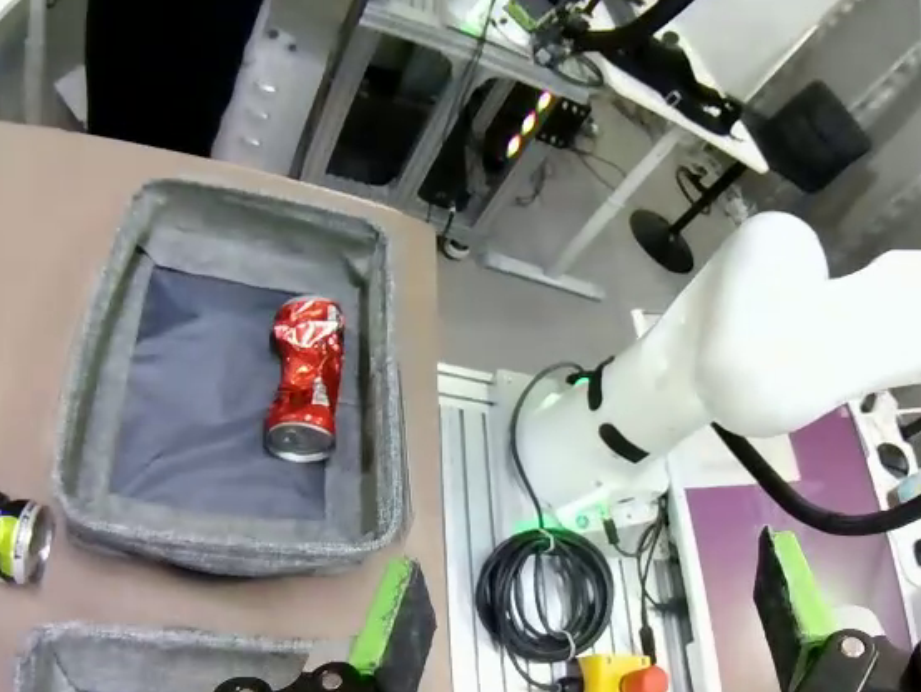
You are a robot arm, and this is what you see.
Operator: Is this statement true or false: the black can at [0, 524] is not to the right of the red can at [303, 400]?
a. false b. true
Robot: b
Operator: If rows were numbered upward starting from the bottom edge, which of the red can at [303, 400] or the black can at [0, 524] would be in a lower-numbered row?
a. the red can b. the black can
Robot: b
Operator: Suppose the black can at [0, 524] is to be moved into the red can at [303, 400]'s column of the photo. Is the needed shift toward the right?
a. no b. yes
Robot: b
Operator: Suppose a cable pulls the red can at [303, 400] and the black can at [0, 524] toward the lens at the same speed. Does the black can at [0, 524] arrive first?
a. yes b. no
Robot: a
